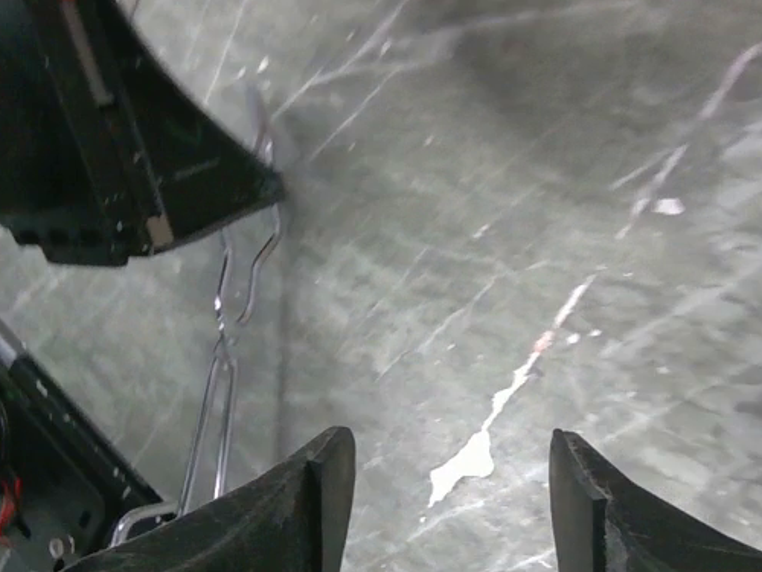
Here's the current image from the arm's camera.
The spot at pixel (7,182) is 12.7 centimeters above the table.
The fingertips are 11.7 centimeters off the table.
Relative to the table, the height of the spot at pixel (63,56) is 12.2 centimeters.
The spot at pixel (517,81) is 0.0 centimeters above the table.
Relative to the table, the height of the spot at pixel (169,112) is 7.5 centimeters.
